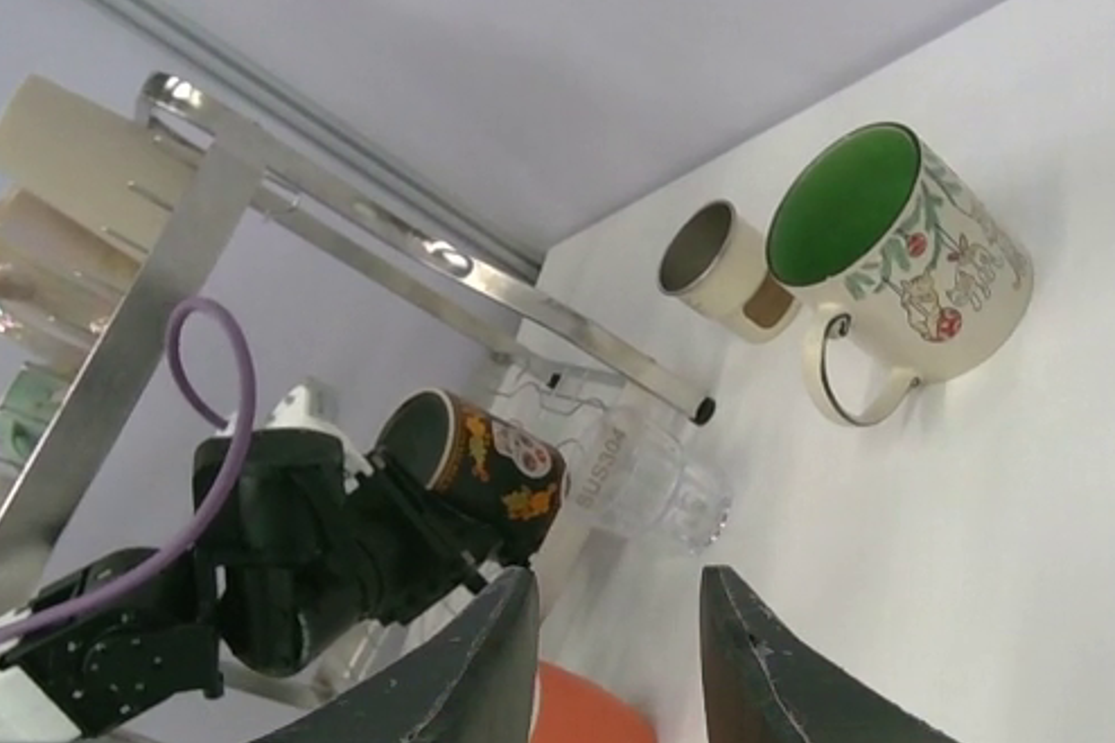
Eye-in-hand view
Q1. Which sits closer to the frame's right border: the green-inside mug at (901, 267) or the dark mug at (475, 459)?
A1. the green-inside mug

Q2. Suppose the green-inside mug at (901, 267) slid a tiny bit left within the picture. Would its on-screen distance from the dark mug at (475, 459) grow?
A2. no

